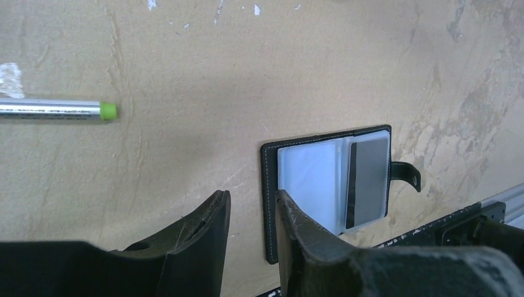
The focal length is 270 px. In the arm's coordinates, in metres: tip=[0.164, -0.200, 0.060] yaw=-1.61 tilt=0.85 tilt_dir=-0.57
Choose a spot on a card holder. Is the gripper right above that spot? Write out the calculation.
Card holder: pixel (333, 169)
Where the gripper would land: (219, 177)
Offset right in the picture ≈ 0.105 m
Offset up in the picture ≈ -0.003 m
Picture right, in the arm's axes = (cos(yaw), sin(yaw)) = (cos(-1.61), sin(-1.61)) = (-0.039, -0.999)
Picture up, in the arm's axes = (-sin(yaw), cos(yaw)) = (0.999, -0.039)
Move = offset right × picture right + offset up × picture up = 0.105 × (-0.039, -0.999) + (-0.003) × (0.999, -0.039) = (-0.007, -0.105) m
Target = tip + move = (0.164, -0.200) + (-0.007, -0.105) = (0.157, -0.305) m
Distance to move = √((-0.007)² + (-0.105)²) = 0.105 m
Lined up (within 0.02 m)? 0.105 ≥ 0.02, so no
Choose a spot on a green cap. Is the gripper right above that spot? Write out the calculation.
Green cap: pixel (108, 107)
Where the gripper would land: (219, 177)
Offset right in the picture ≈ -0.067 m
Offset up in the picture ≈ 0.048 m
Picture right, in the arm's axes = (cos(yaw), sin(yaw)) = (cos(-1.61), sin(-1.61)) = (-0.039, -0.999)
Picture up, in the arm's axes = (-sin(yaw), cos(yaw)) = (0.999, -0.039)
Move = offset right × picture right + offset up × picture up = -0.067 × (-0.039, -0.999) + 0.048 × (0.999, -0.039) = (0.051, 0.065) m
Target = tip + move = (0.164, -0.200) + (0.051, 0.065) = (0.215, -0.135) m
Distance to move = √(0.051² + 0.065²) = 0.083 m
Lined up (within 0.02 m)? 0.083 ≥ 0.02, so no
